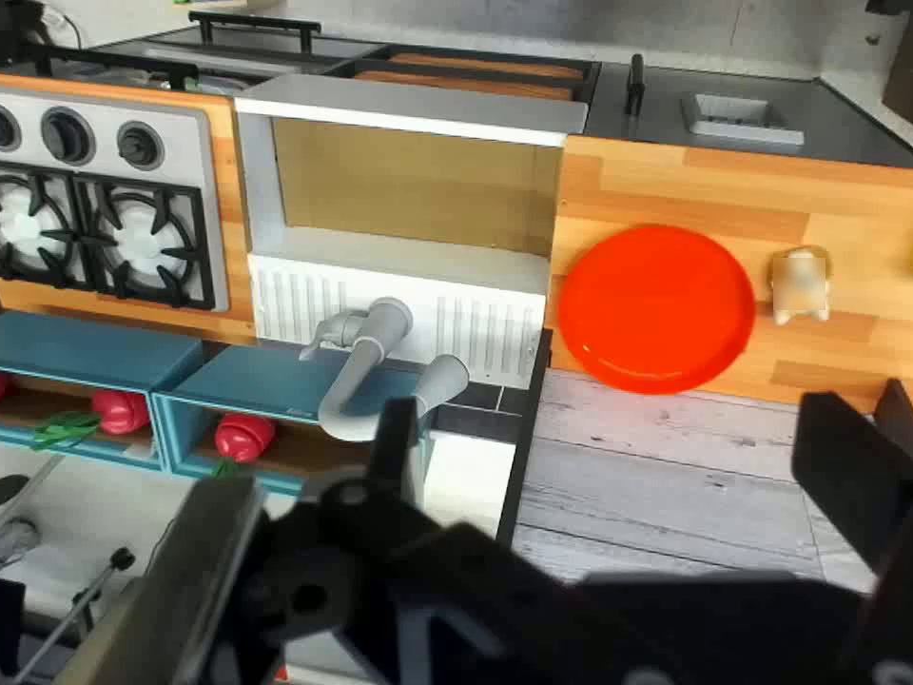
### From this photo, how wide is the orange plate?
185 mm

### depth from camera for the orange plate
682 mm

